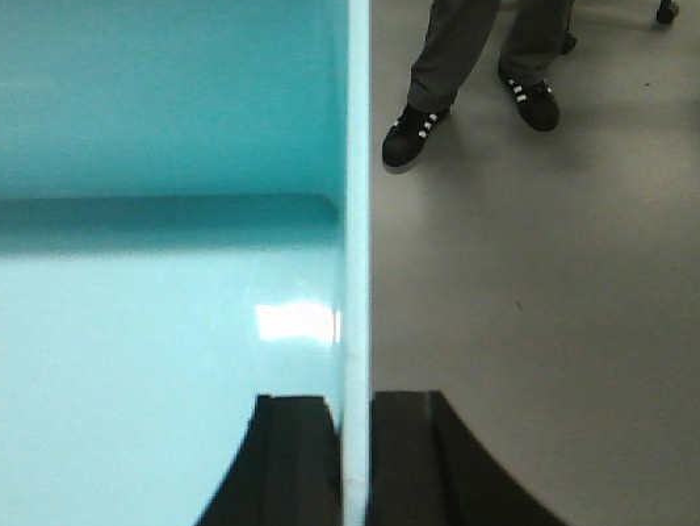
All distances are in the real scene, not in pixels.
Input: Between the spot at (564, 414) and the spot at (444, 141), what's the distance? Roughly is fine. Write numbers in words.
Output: seventy-five centimetres
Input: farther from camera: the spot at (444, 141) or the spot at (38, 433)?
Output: the spot at (444, 141)
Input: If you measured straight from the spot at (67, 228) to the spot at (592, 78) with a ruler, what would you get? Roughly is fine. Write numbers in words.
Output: one hundred seventy-five centimetres
